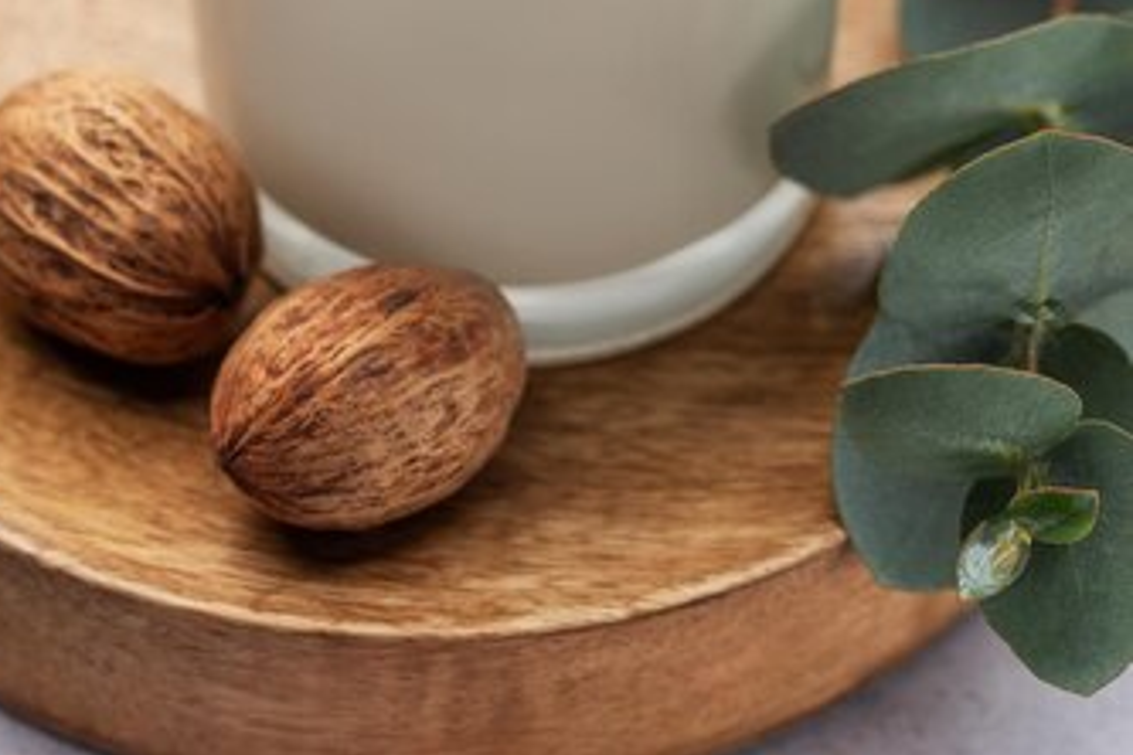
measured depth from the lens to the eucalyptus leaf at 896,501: 55 cm.
